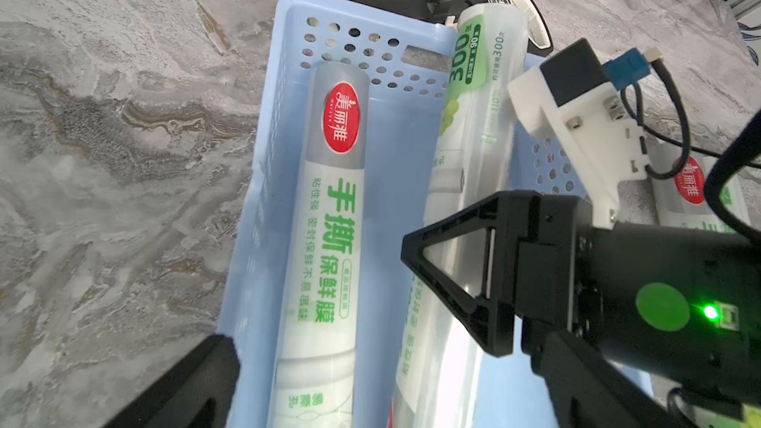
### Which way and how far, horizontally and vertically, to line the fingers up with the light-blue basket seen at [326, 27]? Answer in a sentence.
46 mm to the left and 63 mm up should do it.

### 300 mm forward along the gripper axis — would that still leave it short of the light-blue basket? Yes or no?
No

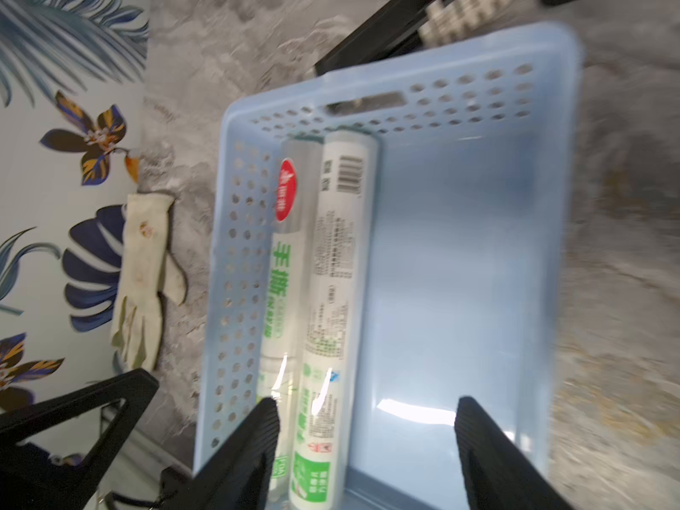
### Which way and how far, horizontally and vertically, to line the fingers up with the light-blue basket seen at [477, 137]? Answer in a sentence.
82 mm to the right and 62 mm up should do it.

